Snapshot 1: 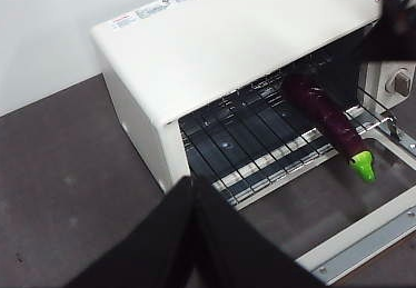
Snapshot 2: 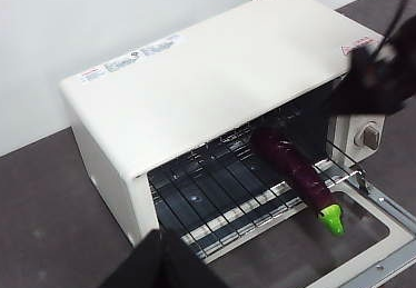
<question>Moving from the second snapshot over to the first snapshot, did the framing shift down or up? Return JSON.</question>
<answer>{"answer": "down"}</answer>
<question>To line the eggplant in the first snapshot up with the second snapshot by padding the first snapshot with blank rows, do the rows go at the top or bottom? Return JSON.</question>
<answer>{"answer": "top"}</answer>
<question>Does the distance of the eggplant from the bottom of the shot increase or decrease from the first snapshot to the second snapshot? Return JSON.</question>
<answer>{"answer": "decrease"}</answer>
